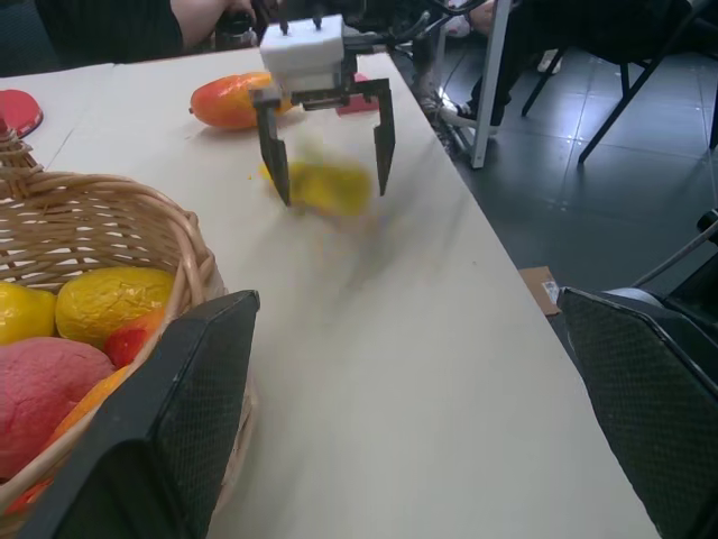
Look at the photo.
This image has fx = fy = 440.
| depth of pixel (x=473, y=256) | 33.8 cm |
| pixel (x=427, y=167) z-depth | 42.7 cm |
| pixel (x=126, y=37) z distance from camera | 91.1 cm |
